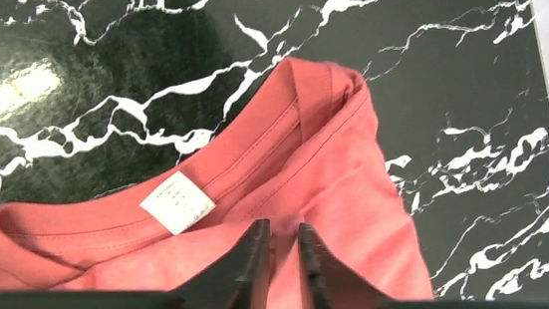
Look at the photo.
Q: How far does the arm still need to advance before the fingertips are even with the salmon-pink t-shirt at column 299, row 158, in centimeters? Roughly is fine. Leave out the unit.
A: 6
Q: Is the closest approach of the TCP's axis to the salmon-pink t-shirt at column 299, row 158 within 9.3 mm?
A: no
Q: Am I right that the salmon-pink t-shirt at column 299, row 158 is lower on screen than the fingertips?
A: no
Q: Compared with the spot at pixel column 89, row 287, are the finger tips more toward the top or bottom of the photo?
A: top
